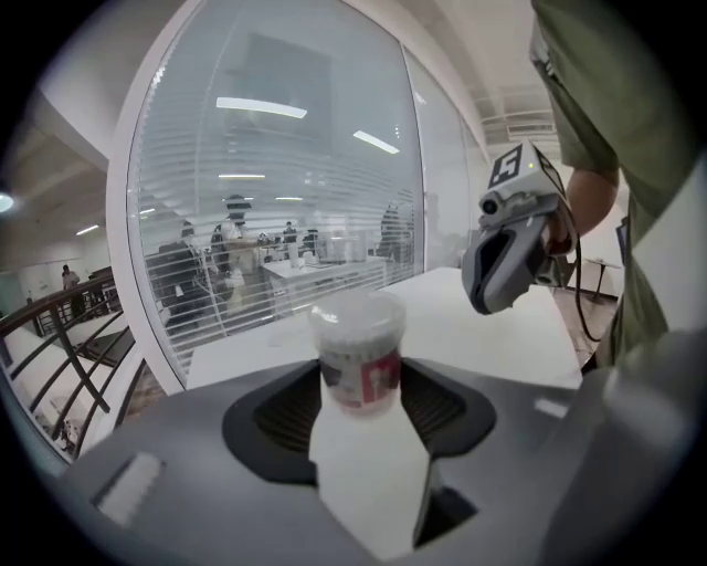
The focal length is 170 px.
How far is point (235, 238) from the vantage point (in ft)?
1.108

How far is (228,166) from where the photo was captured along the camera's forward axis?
0.934 feet

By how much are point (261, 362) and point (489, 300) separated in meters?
0.337

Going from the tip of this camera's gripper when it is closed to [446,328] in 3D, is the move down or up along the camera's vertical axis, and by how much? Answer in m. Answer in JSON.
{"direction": "down", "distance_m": 0.053}

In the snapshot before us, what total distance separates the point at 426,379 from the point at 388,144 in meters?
0.799

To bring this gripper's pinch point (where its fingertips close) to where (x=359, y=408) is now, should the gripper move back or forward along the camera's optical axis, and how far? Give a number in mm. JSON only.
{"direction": "back", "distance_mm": 29}

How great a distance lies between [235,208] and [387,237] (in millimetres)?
526

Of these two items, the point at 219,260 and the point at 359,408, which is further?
the point at 219,260

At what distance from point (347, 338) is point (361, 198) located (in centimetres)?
56.9

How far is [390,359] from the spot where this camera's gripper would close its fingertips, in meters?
0.040

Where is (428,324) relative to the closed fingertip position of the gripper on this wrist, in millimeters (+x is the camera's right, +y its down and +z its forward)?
(163, 48, 257)

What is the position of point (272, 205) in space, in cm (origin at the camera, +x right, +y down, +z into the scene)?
(-20.9, -19.3, 37.4)

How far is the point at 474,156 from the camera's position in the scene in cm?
142.9

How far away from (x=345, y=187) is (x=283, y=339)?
18.68 inches

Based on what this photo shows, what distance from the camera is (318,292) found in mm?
503

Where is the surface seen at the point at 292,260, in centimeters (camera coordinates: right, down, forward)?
(-17.2, -5.8, 43.6)

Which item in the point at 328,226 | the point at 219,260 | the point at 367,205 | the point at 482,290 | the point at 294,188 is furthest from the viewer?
the point at 367,205

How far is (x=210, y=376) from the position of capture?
8.12 inches

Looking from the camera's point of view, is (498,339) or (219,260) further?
(219,260)

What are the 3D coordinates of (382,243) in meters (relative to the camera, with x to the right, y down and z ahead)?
(0.109, -0.149, 0.643)

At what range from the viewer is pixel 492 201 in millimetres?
148

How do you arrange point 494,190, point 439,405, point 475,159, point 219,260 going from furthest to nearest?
1. point 475,159
2. point 219,260
3. point 494,190
4. point 439,405

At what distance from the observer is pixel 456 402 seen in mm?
48

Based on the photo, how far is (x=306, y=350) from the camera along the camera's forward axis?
296mm

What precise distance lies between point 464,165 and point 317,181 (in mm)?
1557

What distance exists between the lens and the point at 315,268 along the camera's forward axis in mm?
483

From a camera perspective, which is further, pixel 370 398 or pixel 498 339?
pixel 498 339
